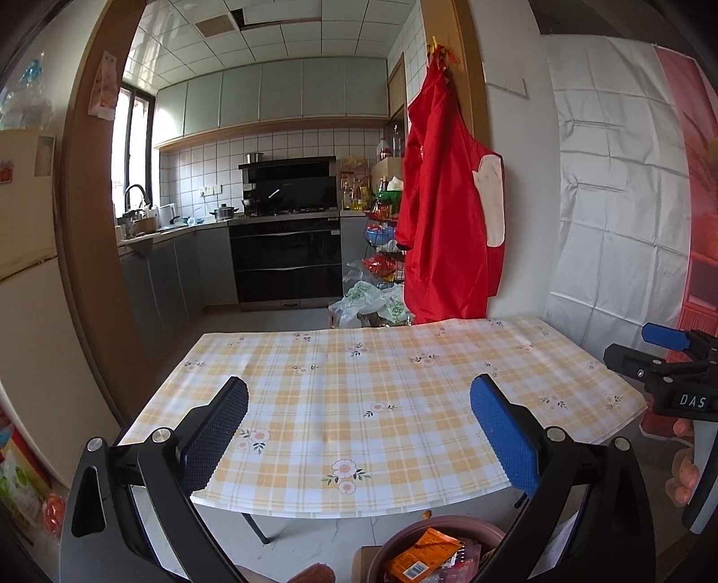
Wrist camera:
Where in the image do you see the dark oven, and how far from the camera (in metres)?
(287, 265), 2.186 m

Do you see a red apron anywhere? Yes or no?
yes

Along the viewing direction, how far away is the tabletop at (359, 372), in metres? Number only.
0.649

